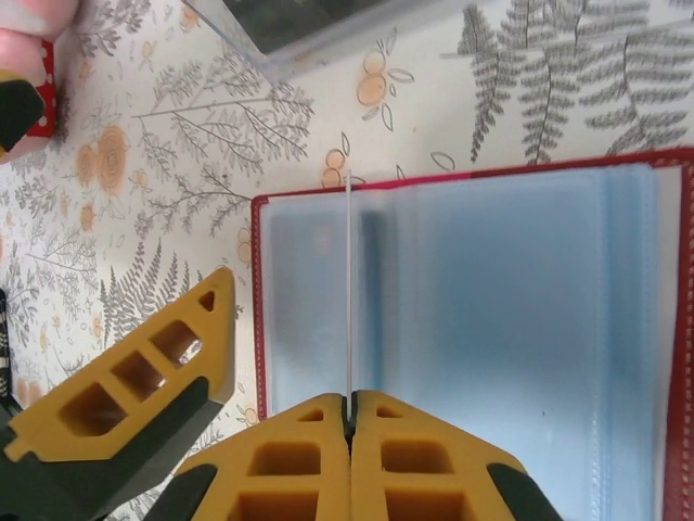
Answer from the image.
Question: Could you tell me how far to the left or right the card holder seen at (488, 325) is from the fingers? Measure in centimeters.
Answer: 4.1 centimeters right.

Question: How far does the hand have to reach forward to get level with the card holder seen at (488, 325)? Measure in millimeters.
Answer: 37 millimeters.

